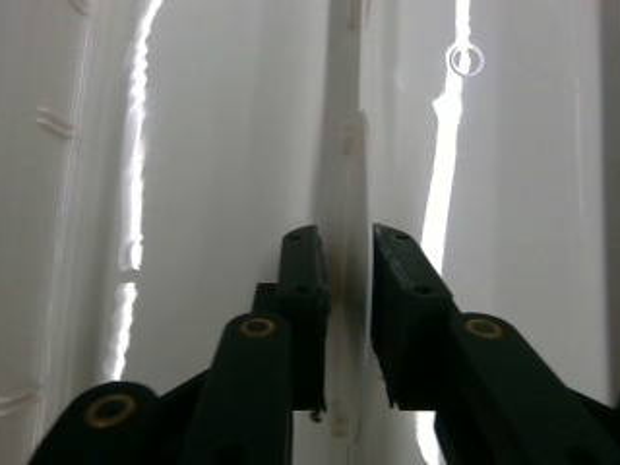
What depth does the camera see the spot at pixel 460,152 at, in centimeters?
16.4cm.
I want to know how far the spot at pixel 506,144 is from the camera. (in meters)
0.165m.
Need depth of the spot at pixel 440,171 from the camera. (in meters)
0.163m.
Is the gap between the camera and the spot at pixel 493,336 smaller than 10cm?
Yes.
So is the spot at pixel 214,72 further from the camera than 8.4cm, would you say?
Yes.
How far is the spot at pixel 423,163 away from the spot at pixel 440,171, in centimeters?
0.7cm.
